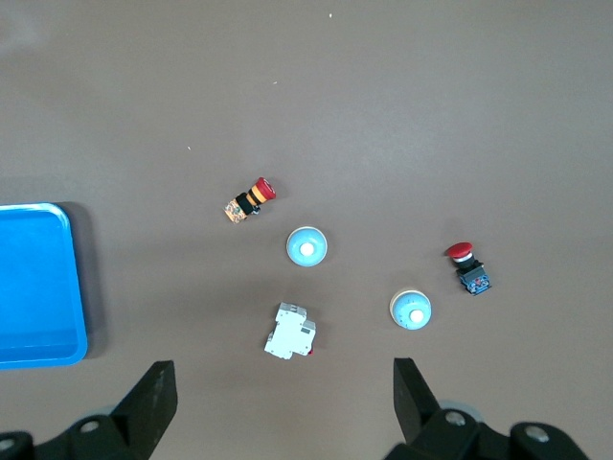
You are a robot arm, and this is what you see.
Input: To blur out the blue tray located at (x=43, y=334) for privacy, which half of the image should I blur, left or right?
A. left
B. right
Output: A
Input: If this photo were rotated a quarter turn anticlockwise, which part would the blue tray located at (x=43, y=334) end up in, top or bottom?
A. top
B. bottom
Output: B
